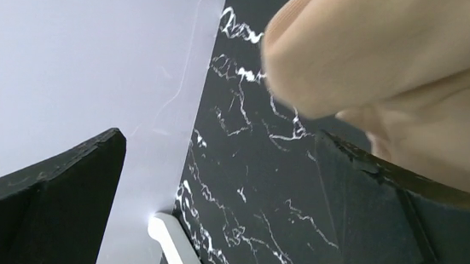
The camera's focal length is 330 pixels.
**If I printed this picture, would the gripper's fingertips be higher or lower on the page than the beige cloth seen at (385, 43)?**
lower

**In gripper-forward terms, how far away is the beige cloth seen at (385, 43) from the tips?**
approximately 1.2 cm

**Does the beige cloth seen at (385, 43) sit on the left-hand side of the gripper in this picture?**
no

